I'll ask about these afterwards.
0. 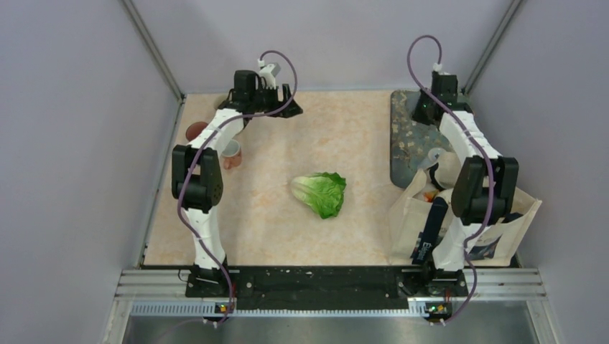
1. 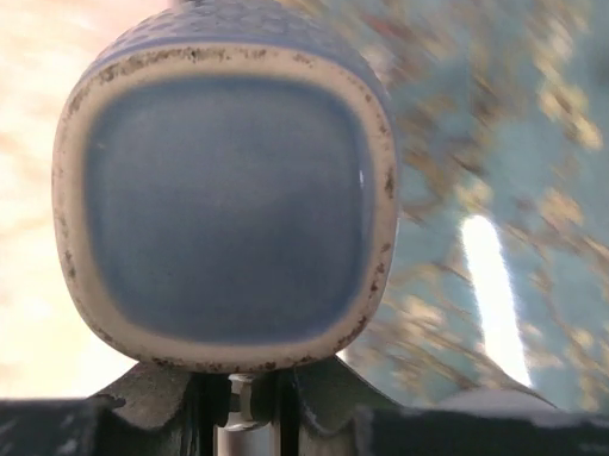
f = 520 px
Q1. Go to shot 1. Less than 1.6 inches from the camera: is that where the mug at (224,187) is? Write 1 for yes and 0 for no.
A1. 0

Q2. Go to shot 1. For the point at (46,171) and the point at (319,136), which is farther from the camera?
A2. point at (46,171)

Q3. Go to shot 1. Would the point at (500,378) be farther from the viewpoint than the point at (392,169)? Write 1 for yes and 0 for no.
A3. 1

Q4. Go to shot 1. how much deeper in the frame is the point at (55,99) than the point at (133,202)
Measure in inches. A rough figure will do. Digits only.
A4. 9

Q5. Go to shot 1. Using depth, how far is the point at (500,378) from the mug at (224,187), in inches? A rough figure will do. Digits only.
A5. 9

